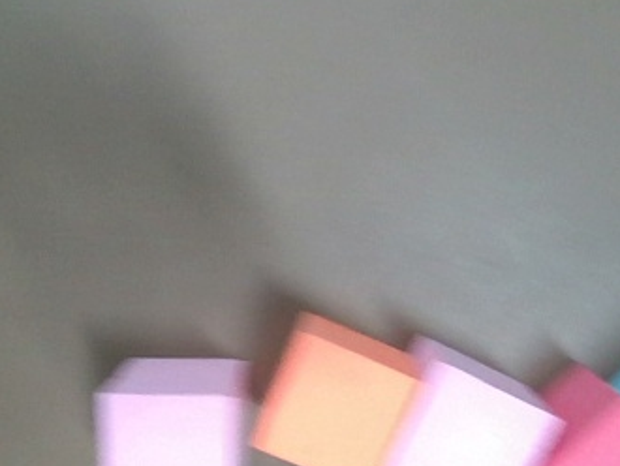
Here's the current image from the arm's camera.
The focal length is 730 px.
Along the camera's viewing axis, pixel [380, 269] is 38cm out.
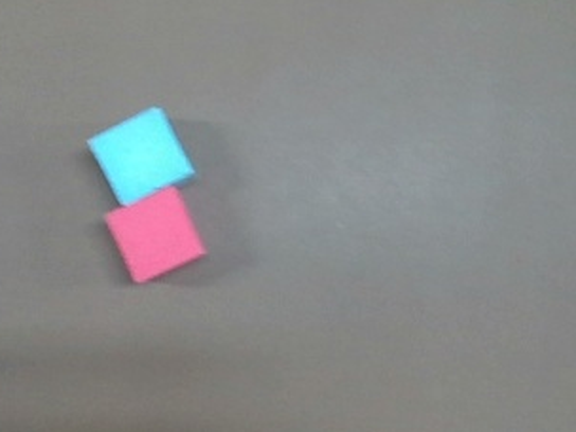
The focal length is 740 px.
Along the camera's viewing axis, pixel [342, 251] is 64cm out.
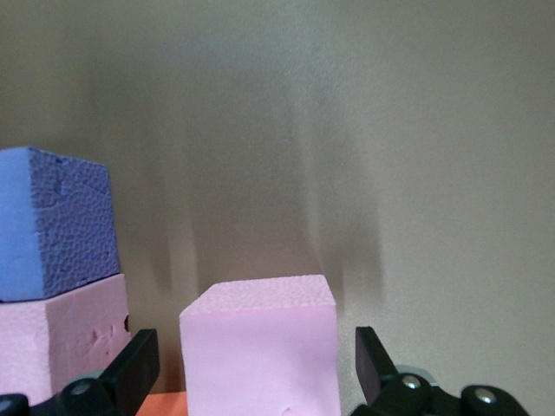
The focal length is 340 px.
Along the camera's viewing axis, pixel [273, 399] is 12cm out.
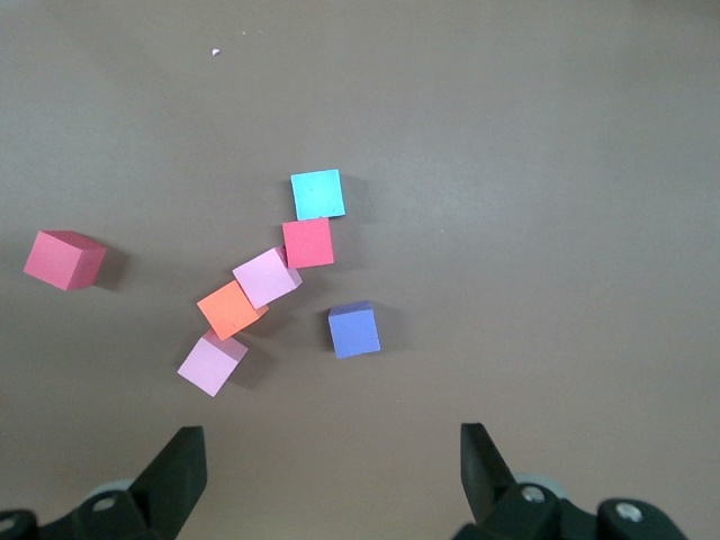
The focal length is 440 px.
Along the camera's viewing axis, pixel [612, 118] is 60cm out.
